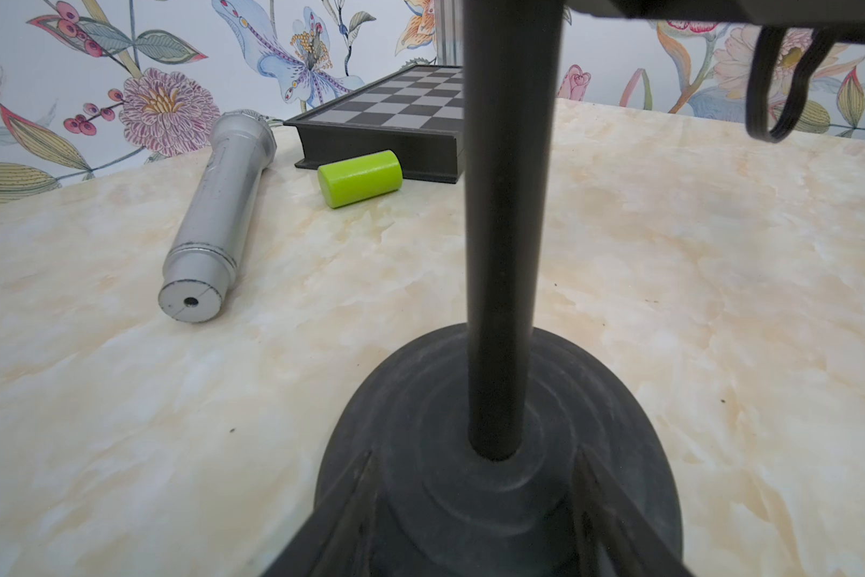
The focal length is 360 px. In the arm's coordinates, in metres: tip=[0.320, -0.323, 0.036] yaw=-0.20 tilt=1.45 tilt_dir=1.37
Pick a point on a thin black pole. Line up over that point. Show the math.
Thin black pole: at (508, 51)
Going straight down, the gripper lands at: (477, 469)
Offset right in the image: about 0.005 m
Offset up in the image: about 0.002 m
Image right, in the arm's axes = (cos(yaw), sin(yaw)) = (cos(-0.20), sin(-0.20)) = (0.980, -0.199)
Image up, in the arm's axes = (-sin(yaw), cos(yaw)) = (0.199, 0.980)
Move = offset right * image right + offset up * image up = 0.005 * (0.980, -0.199) + 0.002 * (0.199, 0.980) = (0.005, 0.001) m
New position = tip + move = (0.320, -0.323) + (0.005, 0.001) = (0.325, -0.322) m
Distance to move = sqrt(0.005^2 + 0.001^2) = 0.005 m
Lined up already (within 0.02 m)? 0.005 < 0.02, so yes
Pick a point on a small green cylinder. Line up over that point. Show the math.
Small green cylinder: at (354, 179)
Going straight down, the gripper lands at: (477, 469)
Offset right in the image: about -0.090 m
Offset up in the image: about 0.204 m
Image right, in the arm's axes = (cos(yaw), sin(yaw)) = (cos(-0.20), sin(-0.20)) = (0.980, -0.199)
Image up, in the arm's axes = (-sin(yaw), cos(yaw)) = (0.199, 0.980)
Move = offset right * image right + offset up * image up = -0.090 * (0.980, -0.199) + 0.204 * (0.199, 0.980) = (-0.048, 0.218) m
New position = tip + move = (0.320, -0.323) + (-0.048, 0.218) = (0.272, -0.105) m
Distance to move = sqrt((-0.048)^2 + 0.218^2) = 0.223 m
Lined up already (within 0.02 m)? 0.223 >= 0.02, so no
